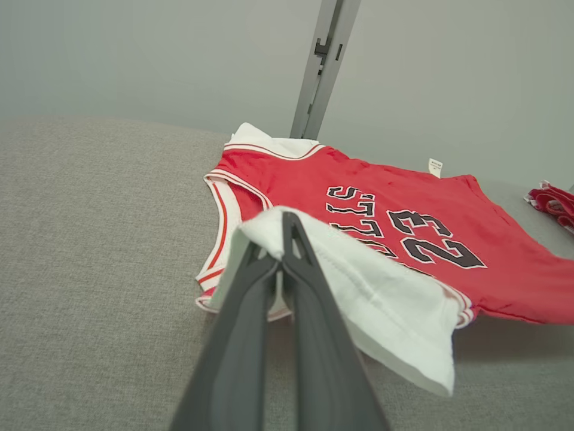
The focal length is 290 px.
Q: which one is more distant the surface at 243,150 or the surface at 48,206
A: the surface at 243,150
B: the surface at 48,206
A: A
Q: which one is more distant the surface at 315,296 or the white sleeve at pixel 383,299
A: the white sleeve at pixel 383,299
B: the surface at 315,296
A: A
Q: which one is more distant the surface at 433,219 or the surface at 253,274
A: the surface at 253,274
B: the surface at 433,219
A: B
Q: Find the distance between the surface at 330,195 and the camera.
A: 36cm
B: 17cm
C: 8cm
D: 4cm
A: A
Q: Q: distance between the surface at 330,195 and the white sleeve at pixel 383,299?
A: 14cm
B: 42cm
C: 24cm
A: C
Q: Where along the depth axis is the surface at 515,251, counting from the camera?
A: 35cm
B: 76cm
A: A
